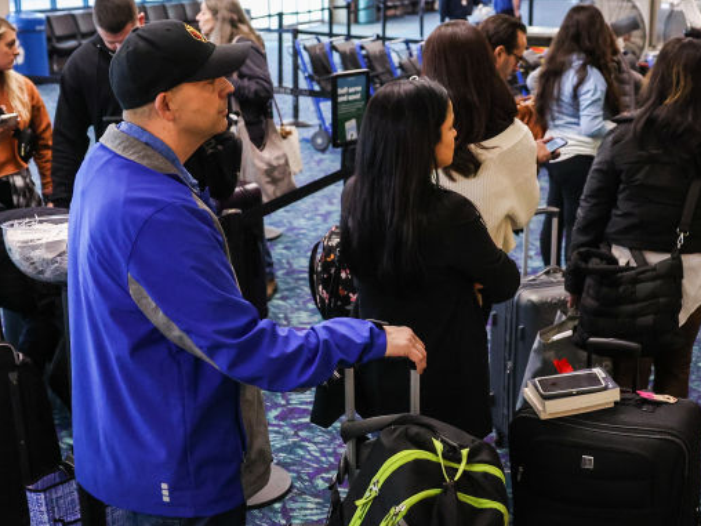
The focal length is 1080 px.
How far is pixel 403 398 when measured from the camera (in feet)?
8.98

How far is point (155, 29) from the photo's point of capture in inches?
83.1

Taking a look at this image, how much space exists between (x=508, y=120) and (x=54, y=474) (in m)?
1.79

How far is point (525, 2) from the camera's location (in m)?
26.0

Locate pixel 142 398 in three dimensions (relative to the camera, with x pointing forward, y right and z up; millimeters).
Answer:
(2134, -398, -261)

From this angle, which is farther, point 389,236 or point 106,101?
point 106,101

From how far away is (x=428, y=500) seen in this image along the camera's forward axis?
7.04 feet

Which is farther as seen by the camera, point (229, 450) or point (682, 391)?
point (682, 391)

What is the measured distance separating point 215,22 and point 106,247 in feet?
14.2

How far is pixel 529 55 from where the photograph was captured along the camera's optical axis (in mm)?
9345

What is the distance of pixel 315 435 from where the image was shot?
4.46 meters

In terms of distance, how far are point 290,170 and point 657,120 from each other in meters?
3.10

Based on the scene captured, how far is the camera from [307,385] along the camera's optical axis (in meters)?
2.12

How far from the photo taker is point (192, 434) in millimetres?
2144

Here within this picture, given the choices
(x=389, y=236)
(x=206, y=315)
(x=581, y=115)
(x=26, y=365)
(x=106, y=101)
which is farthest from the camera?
(x=581, y=115)

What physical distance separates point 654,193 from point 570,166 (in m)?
1.57

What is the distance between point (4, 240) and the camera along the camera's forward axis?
3.68m

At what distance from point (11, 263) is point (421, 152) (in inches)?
81.5

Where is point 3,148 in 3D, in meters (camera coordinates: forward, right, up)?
(4.45, -1.38, 0.46)

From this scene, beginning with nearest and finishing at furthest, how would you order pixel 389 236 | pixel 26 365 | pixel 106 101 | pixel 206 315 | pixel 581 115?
1. pixel 206 315
2. pixel 389 236
3. pixel 26 365
4. pixel 106 101
5. pixel 581 115

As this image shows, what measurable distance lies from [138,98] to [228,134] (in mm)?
1795

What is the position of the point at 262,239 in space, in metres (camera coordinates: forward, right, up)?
(4.92, -0.39, 0.11)
